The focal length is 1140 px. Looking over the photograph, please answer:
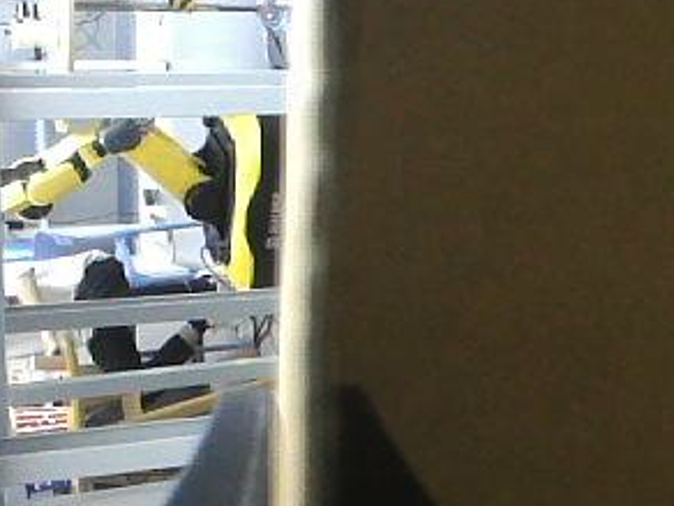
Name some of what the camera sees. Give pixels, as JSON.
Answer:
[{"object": "board", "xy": [663, 137]}]

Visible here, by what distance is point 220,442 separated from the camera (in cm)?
10.4

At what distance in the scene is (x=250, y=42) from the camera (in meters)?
3.744

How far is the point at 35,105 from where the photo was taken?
1.727m

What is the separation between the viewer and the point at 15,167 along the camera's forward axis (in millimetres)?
3397

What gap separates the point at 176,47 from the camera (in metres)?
4.648

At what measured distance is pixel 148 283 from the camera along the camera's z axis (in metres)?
3.629

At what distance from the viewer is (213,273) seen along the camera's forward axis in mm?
3569

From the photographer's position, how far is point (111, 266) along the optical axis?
348.7 centimetres
